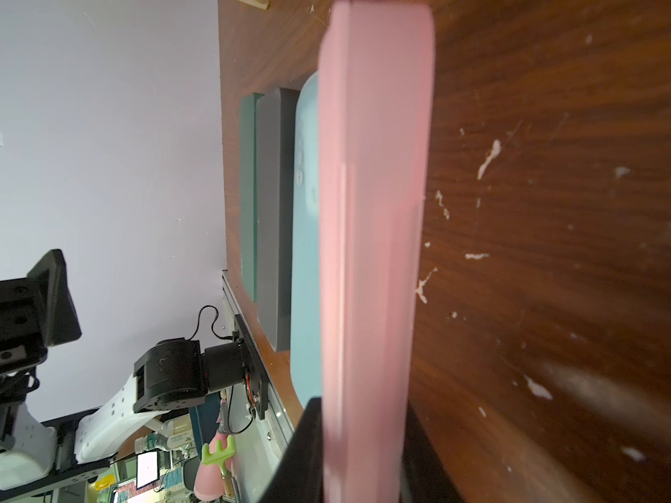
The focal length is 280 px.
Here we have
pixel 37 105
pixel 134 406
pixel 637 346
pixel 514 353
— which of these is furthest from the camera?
pixel 37 105

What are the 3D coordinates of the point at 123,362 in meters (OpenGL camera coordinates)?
(-0.511, -0.250, -0.697)

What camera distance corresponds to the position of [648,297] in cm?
6.3

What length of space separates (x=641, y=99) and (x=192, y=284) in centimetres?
78.9

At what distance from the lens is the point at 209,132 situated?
2.088ft

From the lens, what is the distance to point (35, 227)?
21.96 inches

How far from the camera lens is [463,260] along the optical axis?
106 mm

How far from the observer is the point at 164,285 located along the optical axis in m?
0.688

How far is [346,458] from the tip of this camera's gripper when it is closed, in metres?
0.036

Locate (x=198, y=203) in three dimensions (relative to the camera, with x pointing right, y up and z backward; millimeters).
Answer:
(-316, 105, -668)

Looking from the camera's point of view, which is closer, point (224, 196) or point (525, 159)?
point (525, 159)

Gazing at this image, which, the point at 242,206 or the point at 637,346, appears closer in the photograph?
the point at 637,346

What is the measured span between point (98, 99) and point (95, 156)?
0.097 meters

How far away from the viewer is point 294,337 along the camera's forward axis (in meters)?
0.228

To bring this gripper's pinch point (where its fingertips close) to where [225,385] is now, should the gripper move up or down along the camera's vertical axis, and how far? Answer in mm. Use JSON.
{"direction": "down", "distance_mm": 152}

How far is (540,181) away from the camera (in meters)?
0.081

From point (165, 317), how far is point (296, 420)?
22.18 inches

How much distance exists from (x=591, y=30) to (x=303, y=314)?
19.4 centimetres

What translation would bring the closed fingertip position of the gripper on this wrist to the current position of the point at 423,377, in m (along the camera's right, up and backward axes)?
(0.037, -0.004, -0.035)

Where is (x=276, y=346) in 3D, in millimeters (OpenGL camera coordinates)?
(-50, -77, -245)

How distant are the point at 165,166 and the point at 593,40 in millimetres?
708

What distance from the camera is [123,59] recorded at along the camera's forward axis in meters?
0.542

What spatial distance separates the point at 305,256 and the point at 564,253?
0.151 m

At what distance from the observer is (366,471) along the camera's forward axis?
6.1cm

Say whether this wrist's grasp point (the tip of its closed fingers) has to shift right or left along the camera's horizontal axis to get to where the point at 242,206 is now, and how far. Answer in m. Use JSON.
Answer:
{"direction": "left", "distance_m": 0.113}

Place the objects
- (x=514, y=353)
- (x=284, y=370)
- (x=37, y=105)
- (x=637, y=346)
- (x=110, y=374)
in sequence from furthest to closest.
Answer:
1. (x=110, y=374)
2. (x=37, y=105)
3. (x=284, y=370)
4. (x=514, y=353)
5. (x=637, y=346)

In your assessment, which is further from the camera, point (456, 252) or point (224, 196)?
point (224, 196)
